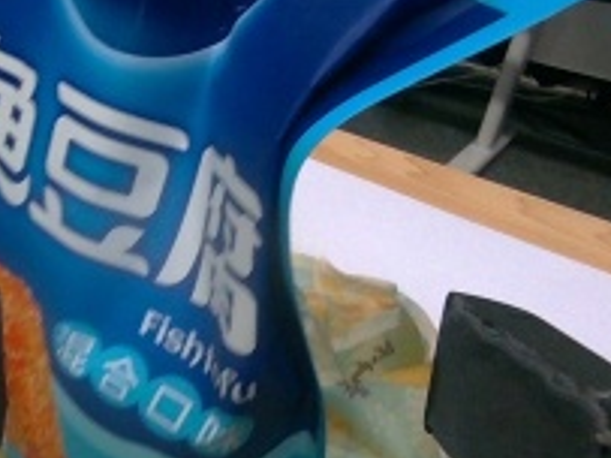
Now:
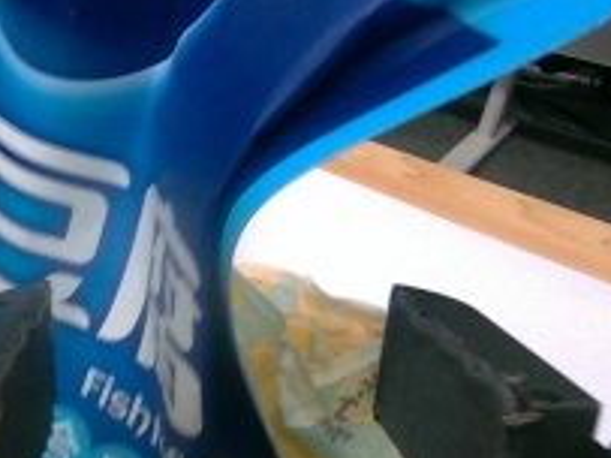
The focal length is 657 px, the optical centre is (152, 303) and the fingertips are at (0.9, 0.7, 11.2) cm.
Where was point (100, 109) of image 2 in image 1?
[165, 82]
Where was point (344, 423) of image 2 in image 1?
[360, 384]
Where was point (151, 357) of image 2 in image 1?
[206, 295]
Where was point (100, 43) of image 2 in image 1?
[168, 25]
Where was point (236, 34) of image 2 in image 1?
[289, 14]
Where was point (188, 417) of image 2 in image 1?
[243, 336]
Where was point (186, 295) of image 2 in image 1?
[248, 227]
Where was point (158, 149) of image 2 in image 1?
[215, 115]
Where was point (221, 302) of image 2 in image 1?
[277, 232]
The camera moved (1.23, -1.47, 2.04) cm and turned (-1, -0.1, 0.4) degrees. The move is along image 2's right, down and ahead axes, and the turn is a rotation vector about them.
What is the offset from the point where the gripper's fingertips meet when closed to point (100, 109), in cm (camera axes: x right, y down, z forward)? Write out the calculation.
In image 1: (165, 82)
Lens distortion: small
With the camera's turn undone = (165, 82) rotated by (1, 0.1, -0.4) degrees = (165, 69)
Disparity in x = 165 - 100 = 65 px
Pixels from centre = 165 - 152 = 13 px
Depth = (focal length * move right - pixels from centre * move ahead) / disparity = (657 * 1.23 - 13 * 2.04) / 65 = (808.11 - 26.52) / 65 = 781.59 / 65 = 12.0 cm
Right of the camera = (x - centre x) * depth / focal length = (100 - 152) * 12.0 / 657 = -0.9 cm
Down from the camera = (y - centre y) * depth / focal length = (109 - 303) * 12.0 / 657 = -3.5 cm
Offset = (right, down, depth) - fingertips = (-0.9, -3.5, 12.0) - (0.9, 0.7, 11.2) = (-1.8, -4.2, 0.8) cm
Between the fingers? no
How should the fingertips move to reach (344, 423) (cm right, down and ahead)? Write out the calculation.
In image 1: (360, 384)
Lens distortion: small
With the camera's turn undone = (360, 384) rotated by (1, 0.1, -0.4) degrees = (361, 371)
Disparity in y = 371 - 423 = -52 px
Pixels from centre = 371 - 303 = 68 px
Depth = (focal length * move down - pixels from centre * move ahead) / disparity = (657 * (-1.47) - 68 * 2.04) / (-52) = (-965.79 - 138.72) / (-52) = -1104.51 / (-52) = 21.2 cm
Right of the camera = (x - centre x) * depth / focal length = (344 - 152) * 21.2 / 657 = 6.2 cm
Down from the camera = (y - centre y) * depth / focal length = (423 - 303) * 21.2 / 657 = 3.9 cm
Offset = (right, down, depth) - fingertips = (6.2, 3.9, 21.2) - (0.9, 0.7, 11.2) = (5.3, 3.2, 10.0) cm
Between the fingers? no
